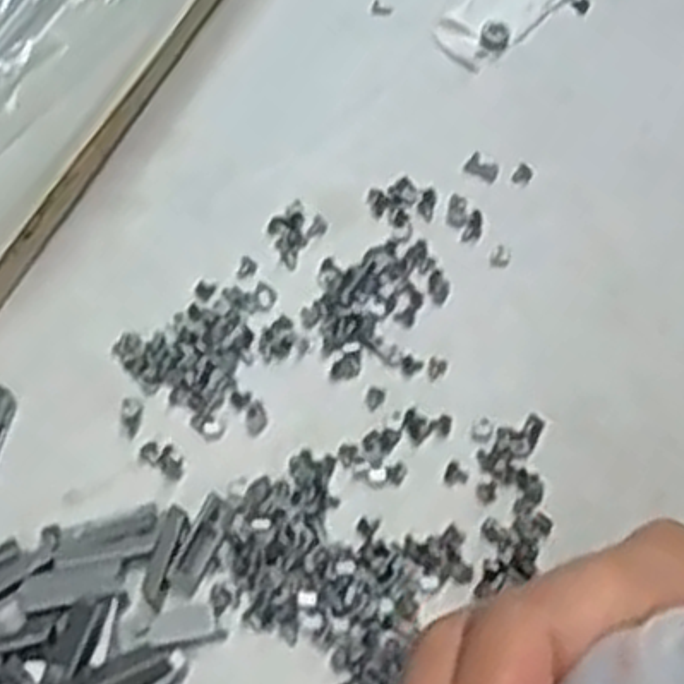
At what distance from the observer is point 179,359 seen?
0.345 meters

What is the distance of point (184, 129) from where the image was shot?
0.395 metres

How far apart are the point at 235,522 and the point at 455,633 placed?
0.107 m

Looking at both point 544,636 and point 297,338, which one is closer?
point 544,636

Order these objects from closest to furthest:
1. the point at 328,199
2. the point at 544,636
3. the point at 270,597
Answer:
the point at 544,636 → the point at 270,597 → the point at 328,199

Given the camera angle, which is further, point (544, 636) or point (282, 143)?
point (282, 143)

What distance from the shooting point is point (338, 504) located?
1.059ft

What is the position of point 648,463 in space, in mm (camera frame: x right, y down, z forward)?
(78, 31, 332)

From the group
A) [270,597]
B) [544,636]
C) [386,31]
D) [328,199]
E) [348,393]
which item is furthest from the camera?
[386,31]

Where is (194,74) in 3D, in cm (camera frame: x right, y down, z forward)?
(-4.7, -8.5, 40.7)

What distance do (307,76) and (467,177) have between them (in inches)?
2.51

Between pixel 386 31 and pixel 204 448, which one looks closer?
pixel 204 448

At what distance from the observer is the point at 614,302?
0.362 meters

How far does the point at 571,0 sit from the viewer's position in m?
0.424

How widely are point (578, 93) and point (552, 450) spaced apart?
0.128 metres

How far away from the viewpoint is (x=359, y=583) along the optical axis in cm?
31.1

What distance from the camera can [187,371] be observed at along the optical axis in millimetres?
343

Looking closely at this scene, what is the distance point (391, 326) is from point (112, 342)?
7.6 centimetres

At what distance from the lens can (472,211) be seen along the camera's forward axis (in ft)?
1.234

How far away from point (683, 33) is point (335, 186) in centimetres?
13.1

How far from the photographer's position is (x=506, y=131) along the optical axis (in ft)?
1.275

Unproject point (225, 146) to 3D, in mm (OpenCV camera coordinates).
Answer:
(-36, -60, 392)
